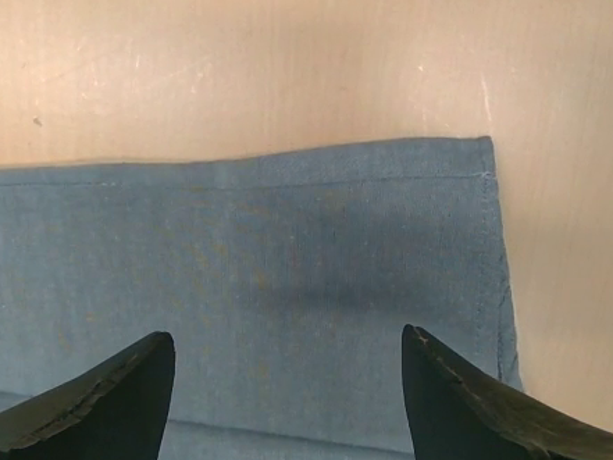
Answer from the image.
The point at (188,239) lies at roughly 0.186 m from the camera.
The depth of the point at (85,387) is 0.099 m.
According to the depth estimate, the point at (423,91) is 0.172 m from the camera.
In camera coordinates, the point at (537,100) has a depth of 0.171 m.
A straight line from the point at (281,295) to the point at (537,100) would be 0.102 m long.
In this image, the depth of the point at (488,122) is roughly 0.173 m.
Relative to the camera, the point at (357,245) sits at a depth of 0.183 m.
